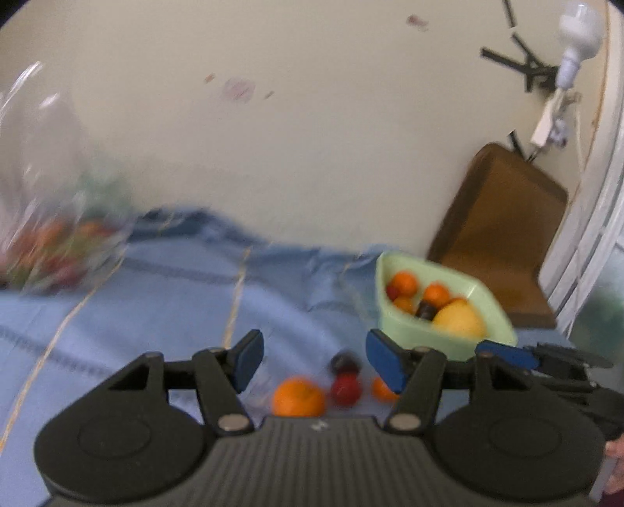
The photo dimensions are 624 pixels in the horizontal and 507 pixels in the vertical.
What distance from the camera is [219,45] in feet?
0.826

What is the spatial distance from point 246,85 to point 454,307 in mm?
348

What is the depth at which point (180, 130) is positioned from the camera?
299mm

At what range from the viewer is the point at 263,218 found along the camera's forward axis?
15.40 inches

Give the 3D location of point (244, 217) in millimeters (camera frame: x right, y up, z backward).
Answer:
(-102, 69, -384)

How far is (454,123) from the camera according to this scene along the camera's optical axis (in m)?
0.360

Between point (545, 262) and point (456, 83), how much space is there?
0.520 metres

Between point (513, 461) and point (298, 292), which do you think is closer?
point (513, 461)

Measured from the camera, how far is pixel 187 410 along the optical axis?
16.8 cm

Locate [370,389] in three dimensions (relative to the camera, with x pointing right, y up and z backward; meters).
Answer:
(0.045, -0.106, -0.235)

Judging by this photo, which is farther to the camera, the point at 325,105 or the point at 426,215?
the point at 426,215

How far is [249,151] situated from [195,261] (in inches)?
5.90

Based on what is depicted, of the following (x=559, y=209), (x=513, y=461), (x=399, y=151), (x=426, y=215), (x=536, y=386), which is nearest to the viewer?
(x=513, y=461)

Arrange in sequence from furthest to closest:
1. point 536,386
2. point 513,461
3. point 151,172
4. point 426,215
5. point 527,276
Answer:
point 527,276 → point 426,215 → point 151,172 → point 536,386 → point 513,461

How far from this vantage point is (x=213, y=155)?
32.8 centimetres

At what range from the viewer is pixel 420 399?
6.8 cm

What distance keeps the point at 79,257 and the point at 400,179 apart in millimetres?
420

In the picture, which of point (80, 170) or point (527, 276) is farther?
point (527, 276)

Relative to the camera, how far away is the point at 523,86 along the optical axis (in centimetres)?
33.5

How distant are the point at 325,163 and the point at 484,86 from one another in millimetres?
288

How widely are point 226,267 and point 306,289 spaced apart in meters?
0.100

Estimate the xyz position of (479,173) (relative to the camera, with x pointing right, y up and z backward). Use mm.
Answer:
(246, 146, -382)

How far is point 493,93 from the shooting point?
33.8 centimetres
